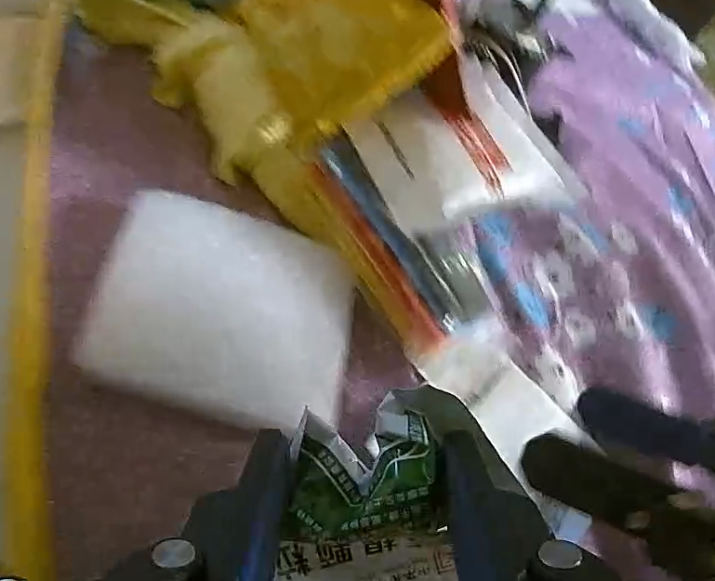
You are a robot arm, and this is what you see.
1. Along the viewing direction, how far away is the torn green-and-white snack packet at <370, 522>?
11.1 centimeters
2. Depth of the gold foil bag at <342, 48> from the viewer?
17.6 centimeters
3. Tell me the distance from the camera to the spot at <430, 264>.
18.7 centimeters
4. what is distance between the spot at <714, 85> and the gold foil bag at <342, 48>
233.3 centimeters
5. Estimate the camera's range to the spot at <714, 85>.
186.2 centimeters
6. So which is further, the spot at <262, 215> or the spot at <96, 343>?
The spot at <262, 215>
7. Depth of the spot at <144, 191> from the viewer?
18.2 centimeters
